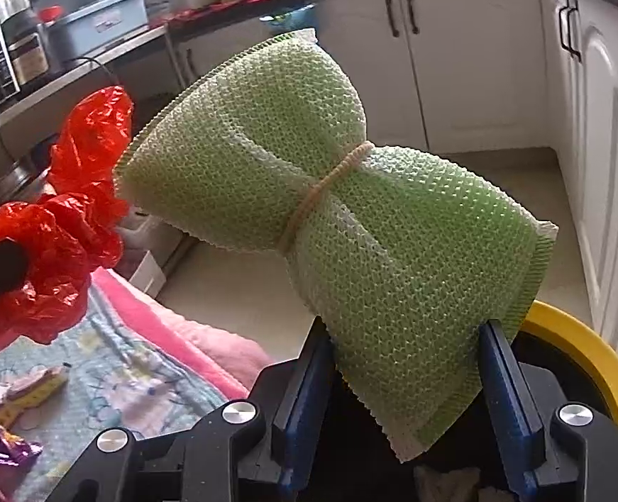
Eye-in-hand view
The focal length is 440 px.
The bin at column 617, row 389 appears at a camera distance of 22.7 cm.
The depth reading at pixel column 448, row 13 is 108.1 cm.
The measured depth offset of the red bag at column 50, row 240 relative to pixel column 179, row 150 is 4.2 cm.
